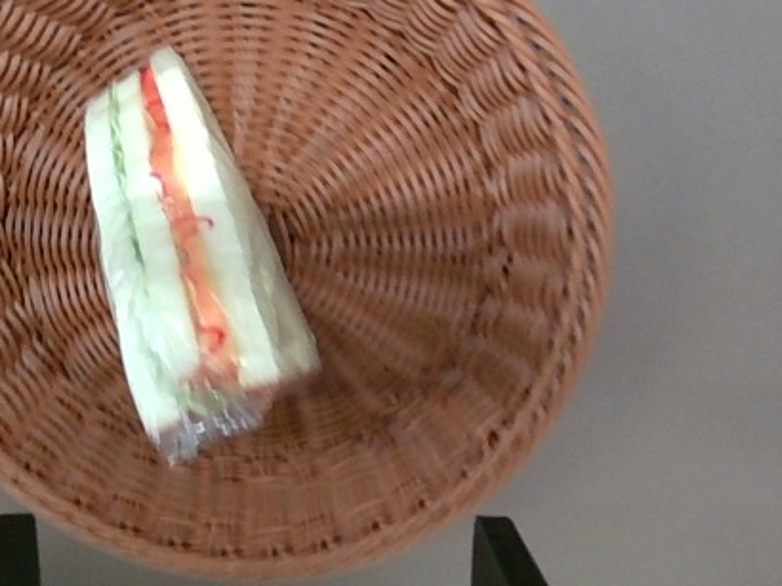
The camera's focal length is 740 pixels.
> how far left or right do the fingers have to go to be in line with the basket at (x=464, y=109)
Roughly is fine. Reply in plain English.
The lateral move that lines the hand up with the basket at (x=464, y=109) is 8 centimeters to the right.
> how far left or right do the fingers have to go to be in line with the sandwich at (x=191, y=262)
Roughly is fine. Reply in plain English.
The lateral move that lines the hand up with the sandwich at (x=191, y=262) is 3 centimeters to the left.
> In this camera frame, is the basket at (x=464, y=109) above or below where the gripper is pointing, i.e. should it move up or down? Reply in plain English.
To aim directly at the basket at (x=464, y=109), the end effector must shift, in its own camera frame, up.
